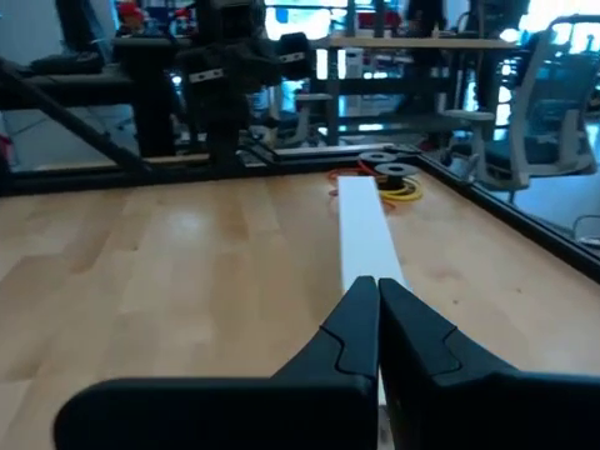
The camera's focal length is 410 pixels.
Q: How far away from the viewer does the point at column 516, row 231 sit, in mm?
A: 521mm
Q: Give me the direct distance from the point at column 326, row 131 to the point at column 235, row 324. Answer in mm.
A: 2481mm
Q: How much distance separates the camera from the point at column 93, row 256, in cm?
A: 49.2cm
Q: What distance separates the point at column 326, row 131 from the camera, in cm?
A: 273.0cm
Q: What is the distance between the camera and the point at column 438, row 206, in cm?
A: 60.5cm
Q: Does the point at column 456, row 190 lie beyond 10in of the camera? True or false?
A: true
